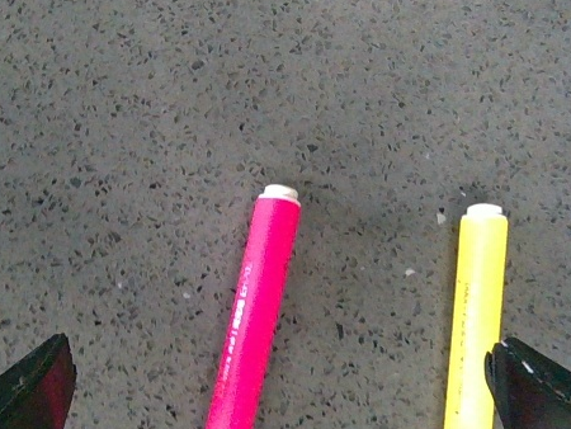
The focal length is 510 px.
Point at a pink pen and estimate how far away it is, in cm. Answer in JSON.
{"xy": [254, 339], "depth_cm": 16.2}
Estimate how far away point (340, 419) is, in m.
0.17
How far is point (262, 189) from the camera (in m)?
0.18
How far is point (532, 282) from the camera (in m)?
0.18
